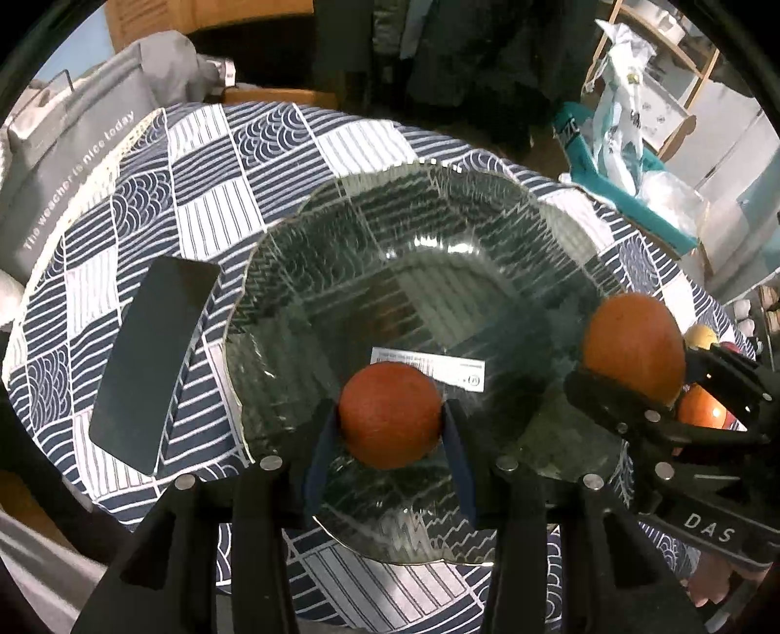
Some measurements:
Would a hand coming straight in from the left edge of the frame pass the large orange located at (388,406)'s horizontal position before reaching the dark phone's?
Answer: no
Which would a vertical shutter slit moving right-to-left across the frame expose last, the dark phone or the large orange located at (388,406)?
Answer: the dark phone
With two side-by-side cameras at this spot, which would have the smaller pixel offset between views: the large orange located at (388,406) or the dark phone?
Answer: the dark phone
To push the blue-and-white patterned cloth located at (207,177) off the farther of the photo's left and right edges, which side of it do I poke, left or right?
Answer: left
